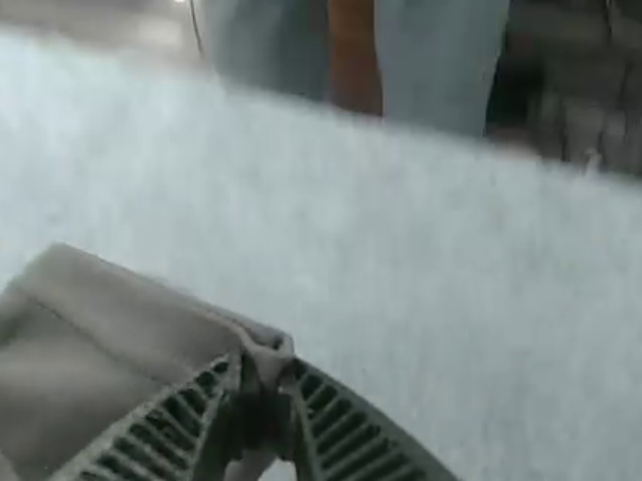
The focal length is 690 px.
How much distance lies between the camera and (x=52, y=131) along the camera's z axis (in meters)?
0.452

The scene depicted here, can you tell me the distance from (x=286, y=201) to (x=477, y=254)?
0.376 ft

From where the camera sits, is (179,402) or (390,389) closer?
(179,402)

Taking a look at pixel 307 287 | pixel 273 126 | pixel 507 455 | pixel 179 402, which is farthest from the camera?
pixel 273 126

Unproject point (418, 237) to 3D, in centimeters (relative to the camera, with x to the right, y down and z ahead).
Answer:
(5.5, -0.2, 39.0)

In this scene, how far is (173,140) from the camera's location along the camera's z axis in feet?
1.444

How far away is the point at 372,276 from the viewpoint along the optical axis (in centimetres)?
38.0

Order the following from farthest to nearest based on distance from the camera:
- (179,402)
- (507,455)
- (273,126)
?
1. (273,126)
2. (507,455)
3. (179,402)

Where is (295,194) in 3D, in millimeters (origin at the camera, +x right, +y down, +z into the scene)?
(-15, -27, 412)

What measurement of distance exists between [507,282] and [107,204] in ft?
0.786

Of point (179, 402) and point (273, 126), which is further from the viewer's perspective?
point (273, 126)

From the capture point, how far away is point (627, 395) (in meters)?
0.337

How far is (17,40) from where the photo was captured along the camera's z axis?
49.6 centimetres

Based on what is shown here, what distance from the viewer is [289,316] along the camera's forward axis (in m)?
0.372

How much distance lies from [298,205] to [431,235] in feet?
0.263

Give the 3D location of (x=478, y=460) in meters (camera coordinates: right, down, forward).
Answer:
(0.075, 0.105, 0.327)

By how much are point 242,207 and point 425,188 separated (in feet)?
0.357

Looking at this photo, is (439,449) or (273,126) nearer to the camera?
(439,449)

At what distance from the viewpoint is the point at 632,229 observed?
38.2 cm

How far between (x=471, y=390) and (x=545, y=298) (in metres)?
0.066

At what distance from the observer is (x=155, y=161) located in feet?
1.420

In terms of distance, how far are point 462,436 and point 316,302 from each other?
0.336 feet

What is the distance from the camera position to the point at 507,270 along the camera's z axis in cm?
37.5
